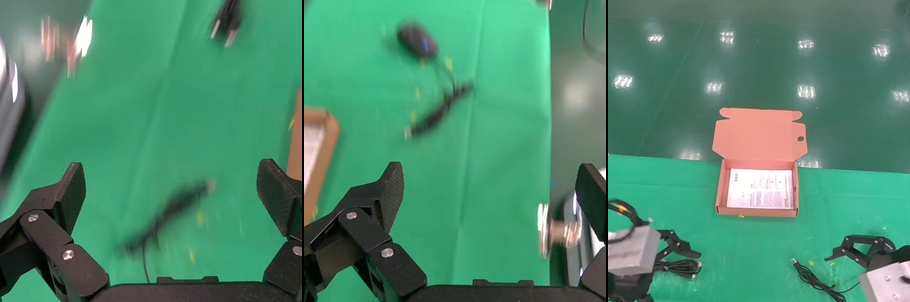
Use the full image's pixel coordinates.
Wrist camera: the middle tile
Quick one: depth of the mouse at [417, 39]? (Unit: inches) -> 22.9 inches
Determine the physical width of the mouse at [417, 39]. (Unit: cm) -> 5.8 centimetres
